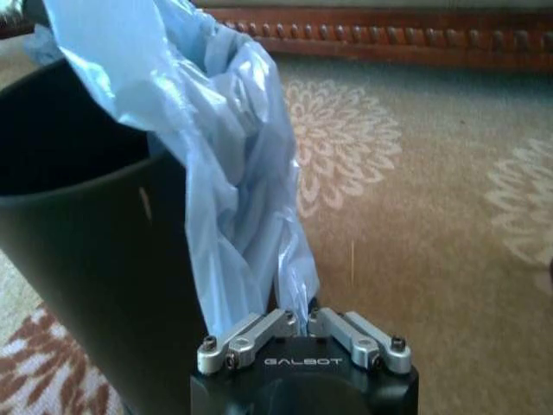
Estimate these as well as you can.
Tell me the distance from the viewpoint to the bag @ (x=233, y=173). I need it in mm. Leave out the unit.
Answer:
196
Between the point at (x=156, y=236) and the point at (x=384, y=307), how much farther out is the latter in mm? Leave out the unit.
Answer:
197
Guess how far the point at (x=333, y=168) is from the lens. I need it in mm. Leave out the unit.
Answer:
565
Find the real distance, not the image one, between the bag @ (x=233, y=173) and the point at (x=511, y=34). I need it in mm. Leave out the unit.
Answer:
635
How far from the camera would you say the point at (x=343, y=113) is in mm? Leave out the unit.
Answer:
689
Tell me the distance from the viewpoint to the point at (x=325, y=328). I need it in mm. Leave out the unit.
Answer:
152
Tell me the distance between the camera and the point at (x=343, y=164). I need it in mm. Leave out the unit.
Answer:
567
